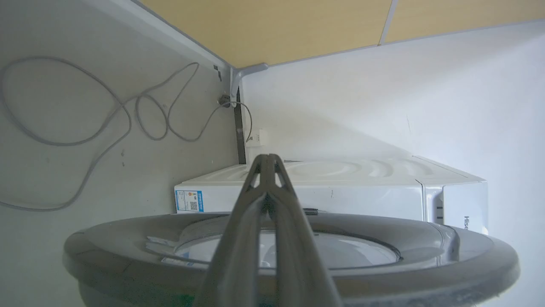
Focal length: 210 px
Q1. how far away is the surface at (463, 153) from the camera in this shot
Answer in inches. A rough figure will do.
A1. 36 inches

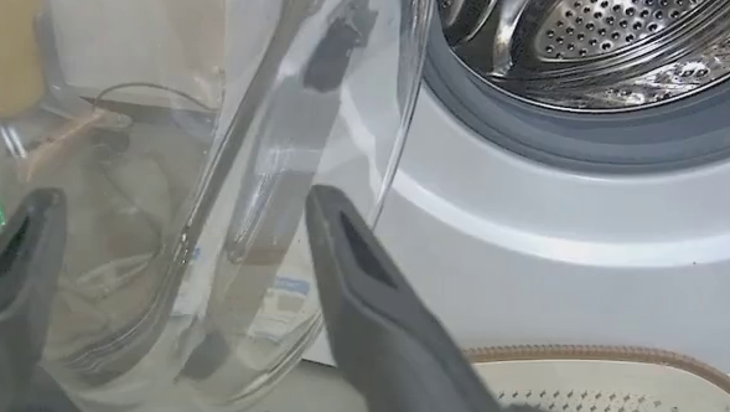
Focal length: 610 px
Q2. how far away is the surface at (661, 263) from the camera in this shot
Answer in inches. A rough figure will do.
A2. 22 inches

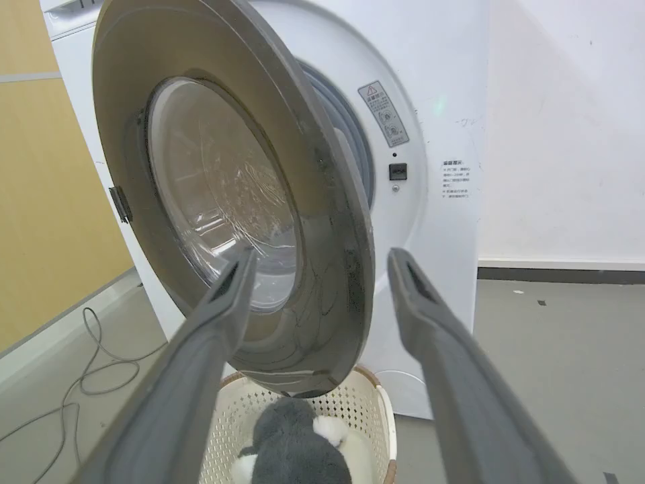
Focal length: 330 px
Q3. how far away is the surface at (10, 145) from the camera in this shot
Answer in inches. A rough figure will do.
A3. 33 inches

